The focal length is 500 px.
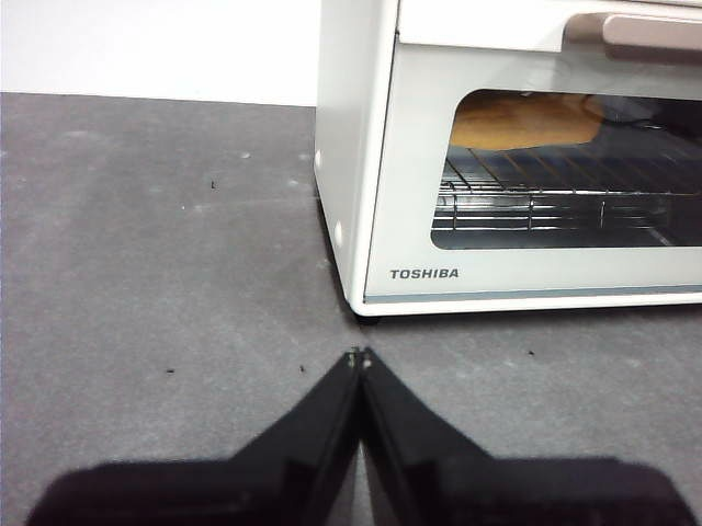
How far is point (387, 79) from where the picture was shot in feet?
0.71

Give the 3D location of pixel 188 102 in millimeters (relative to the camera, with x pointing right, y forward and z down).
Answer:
(-229, 668, -216)

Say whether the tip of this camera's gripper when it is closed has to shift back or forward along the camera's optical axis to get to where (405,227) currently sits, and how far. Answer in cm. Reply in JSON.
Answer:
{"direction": "forward", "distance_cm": 14.0}

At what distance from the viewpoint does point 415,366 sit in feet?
0.97

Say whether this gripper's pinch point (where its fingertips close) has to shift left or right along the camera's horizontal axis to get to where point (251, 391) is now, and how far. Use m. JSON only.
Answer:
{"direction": "left", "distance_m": 0.059}

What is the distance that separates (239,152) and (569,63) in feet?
1.27

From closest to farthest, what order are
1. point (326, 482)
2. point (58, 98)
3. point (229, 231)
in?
point (326, 482), point (229, 231), point (58, 98)

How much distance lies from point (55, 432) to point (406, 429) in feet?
0.72

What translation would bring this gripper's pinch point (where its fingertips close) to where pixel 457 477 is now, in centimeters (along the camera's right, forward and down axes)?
(1.0, -6.9, -0.7)

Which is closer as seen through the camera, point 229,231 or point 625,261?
point 625,261

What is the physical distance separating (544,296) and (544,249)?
0.115 feet

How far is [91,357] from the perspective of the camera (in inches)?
10.92

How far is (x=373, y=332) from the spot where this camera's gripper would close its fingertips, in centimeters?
19.4

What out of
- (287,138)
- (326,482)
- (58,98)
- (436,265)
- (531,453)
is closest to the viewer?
(326,482)

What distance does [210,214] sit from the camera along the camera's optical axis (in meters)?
0.42

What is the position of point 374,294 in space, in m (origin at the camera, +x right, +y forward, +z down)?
(0.009, 0.286, 0.018)

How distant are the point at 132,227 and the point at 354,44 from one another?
0.24 meters

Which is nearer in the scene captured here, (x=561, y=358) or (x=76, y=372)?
(x=76, y=372)

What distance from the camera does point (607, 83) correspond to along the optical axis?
23.3 centimetres

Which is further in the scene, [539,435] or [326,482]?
[539,435]

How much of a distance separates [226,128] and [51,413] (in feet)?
1.39

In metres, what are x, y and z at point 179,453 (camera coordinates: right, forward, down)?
(-0.084, 0.235, 0.089)

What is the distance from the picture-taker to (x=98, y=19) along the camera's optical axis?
0.61 m

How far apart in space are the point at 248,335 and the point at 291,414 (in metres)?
0.22

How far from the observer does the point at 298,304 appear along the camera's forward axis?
13.14 inches

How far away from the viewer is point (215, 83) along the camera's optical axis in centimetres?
67.3

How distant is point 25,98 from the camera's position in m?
0.62
